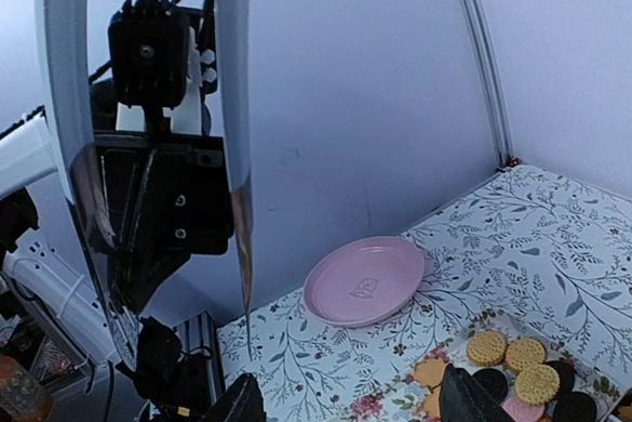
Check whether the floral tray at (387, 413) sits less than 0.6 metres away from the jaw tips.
yep

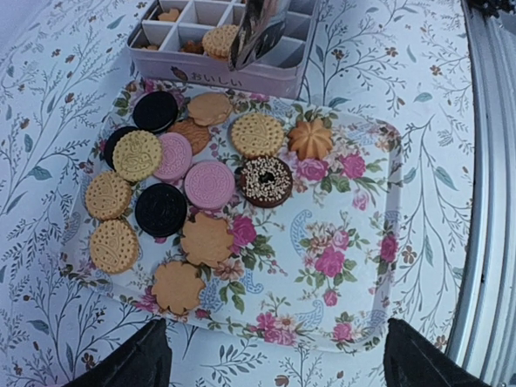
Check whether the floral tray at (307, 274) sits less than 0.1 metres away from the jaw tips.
nope

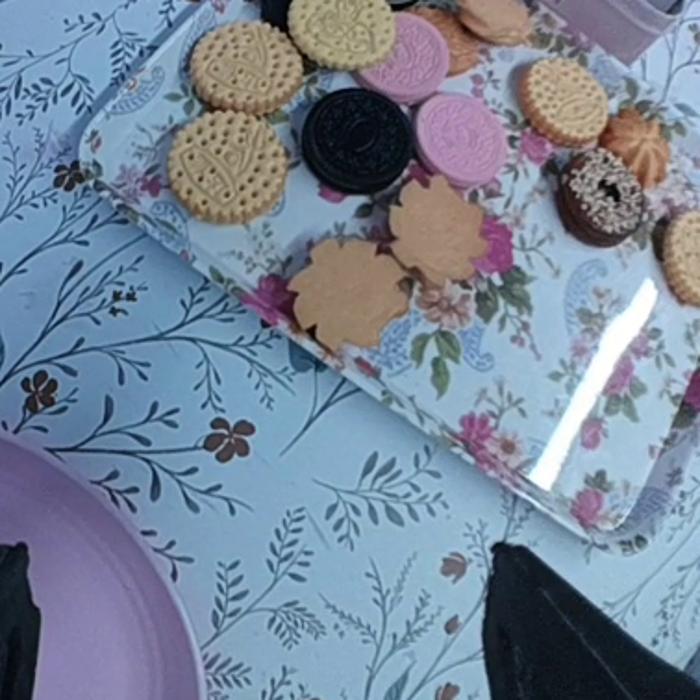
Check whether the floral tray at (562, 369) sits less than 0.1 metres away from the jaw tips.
nope

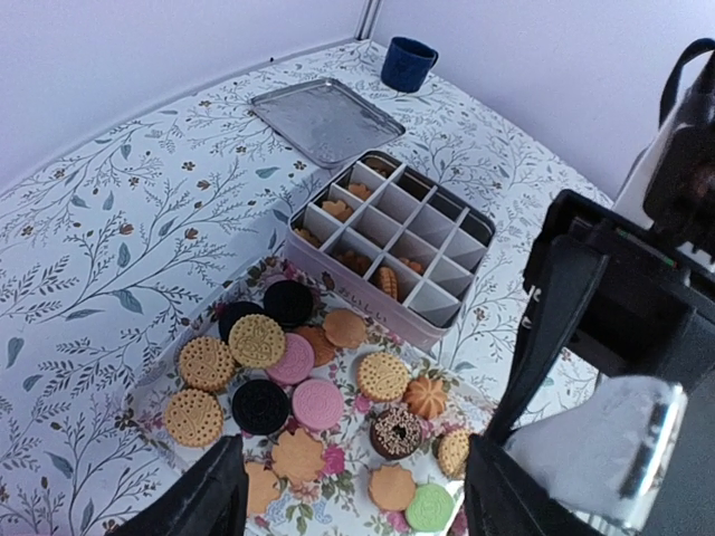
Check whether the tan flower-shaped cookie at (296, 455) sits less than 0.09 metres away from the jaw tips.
nope

